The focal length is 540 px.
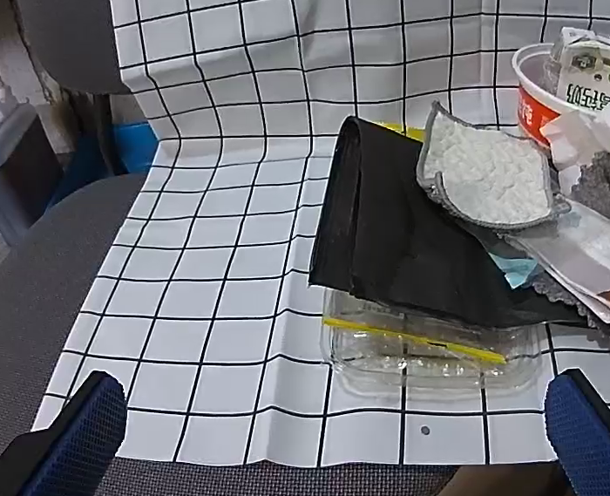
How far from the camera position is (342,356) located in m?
0.341

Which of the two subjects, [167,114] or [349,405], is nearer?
[349,405]

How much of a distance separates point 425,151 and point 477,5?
0.170 metres

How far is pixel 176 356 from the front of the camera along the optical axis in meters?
0.374

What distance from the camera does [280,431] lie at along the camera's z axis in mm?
310

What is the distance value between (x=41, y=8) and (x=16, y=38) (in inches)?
28.12

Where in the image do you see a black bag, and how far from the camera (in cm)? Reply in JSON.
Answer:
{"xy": [399, 236], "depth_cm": 33.7}

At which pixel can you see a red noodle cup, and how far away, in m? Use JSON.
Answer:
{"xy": [533, 101], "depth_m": 0.413}

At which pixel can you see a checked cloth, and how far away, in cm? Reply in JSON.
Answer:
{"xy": [240, 193], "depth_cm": 50.3}

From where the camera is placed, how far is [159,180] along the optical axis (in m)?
0.543

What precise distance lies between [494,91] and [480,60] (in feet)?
0.118

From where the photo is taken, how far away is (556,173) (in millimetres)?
398

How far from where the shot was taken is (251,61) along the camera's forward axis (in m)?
0.479

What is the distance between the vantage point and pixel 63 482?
83mm

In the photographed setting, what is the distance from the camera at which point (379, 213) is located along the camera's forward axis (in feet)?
1.114

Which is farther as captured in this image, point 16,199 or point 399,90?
point 16,199

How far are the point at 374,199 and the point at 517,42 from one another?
26.6 cm

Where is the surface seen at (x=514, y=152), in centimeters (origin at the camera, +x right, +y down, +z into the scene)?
(16.6, -7.6, 39.9)

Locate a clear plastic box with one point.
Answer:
(424, 359)

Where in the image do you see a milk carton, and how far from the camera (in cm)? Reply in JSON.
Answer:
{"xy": [590, 71], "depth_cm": 41.1}

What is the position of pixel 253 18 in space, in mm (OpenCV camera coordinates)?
(-48, -204, 450)

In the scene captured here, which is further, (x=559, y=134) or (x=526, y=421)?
(x=559, y=134)
